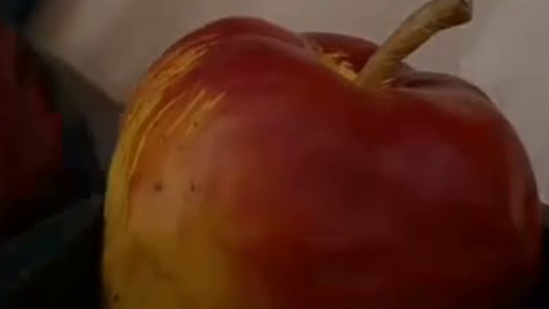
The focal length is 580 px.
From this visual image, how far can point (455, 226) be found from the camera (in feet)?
0.25

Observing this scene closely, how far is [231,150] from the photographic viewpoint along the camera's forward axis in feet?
0.24

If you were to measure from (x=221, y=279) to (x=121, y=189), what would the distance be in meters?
0.02

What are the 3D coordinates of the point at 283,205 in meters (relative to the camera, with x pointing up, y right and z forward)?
(-0.006, 0.001, 0.071)

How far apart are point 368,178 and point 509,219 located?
0.02 m

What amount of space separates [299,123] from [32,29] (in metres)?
0.25

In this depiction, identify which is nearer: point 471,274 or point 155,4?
point 471,274

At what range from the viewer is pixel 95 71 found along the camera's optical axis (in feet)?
0.89

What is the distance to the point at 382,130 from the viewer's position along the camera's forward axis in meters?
0.07

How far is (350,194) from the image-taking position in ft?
0.24

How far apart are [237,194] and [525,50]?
0.642 ft

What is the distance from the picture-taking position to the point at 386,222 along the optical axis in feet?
0.24

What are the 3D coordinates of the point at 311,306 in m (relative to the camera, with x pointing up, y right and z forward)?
(-0.019, 0.005, 0.074)

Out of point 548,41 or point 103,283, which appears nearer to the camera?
point 103,283

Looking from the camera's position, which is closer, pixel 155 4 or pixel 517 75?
pixel 517 75

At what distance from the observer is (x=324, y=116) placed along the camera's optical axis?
0.242 ft

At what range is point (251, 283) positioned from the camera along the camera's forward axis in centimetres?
7.3
